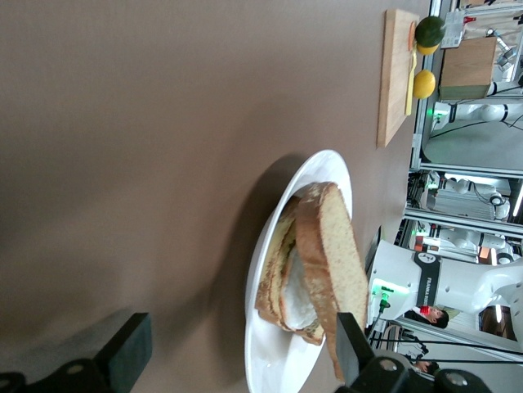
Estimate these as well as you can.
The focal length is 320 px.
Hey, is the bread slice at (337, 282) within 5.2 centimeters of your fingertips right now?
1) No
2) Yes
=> 1)
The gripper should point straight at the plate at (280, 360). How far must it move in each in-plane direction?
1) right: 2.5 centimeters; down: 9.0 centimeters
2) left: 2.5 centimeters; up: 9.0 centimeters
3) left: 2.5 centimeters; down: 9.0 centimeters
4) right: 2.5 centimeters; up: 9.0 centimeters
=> 1)
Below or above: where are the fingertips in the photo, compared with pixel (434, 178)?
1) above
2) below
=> 2)
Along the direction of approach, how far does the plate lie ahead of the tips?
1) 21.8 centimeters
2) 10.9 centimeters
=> 2)
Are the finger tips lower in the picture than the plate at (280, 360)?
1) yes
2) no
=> 2)
